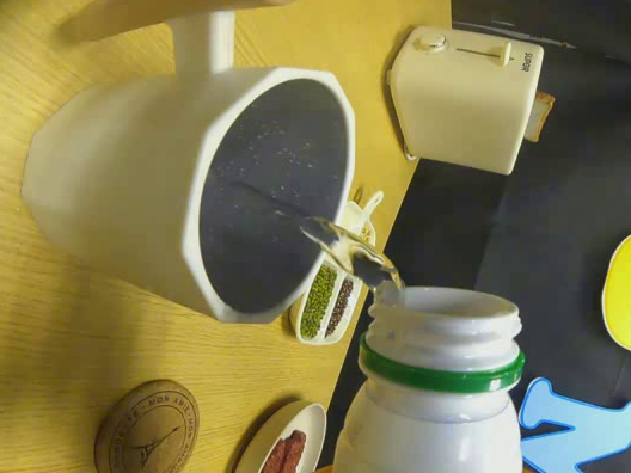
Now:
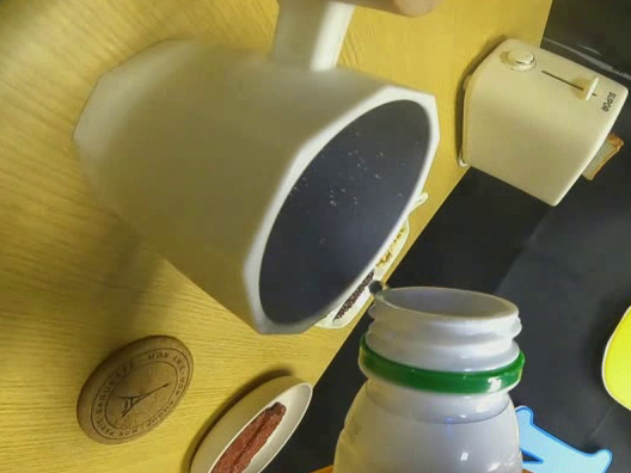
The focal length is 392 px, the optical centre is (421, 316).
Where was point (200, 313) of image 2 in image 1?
[189, 352]
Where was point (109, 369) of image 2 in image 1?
[115, 421]
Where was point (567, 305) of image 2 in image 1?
[551, 267]
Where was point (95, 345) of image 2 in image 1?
[95, 399]
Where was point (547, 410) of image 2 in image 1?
[563, 374]
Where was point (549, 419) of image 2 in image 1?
[567, 384]
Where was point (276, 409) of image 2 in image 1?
[295, 436]
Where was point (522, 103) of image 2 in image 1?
[446, 82]
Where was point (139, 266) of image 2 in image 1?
[115, 313]
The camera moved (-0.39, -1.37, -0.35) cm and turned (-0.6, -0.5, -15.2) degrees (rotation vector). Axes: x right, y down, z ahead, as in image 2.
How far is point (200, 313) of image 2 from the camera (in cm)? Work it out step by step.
Match in image 1: (189, 352)
Lens distortion: too large to triangulate
Depth: about 21.2 cm
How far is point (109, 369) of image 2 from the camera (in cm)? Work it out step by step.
Match in image 1: (115, 421)
Lens distortion: too large to triangulate
Depth: about 14.8 cm
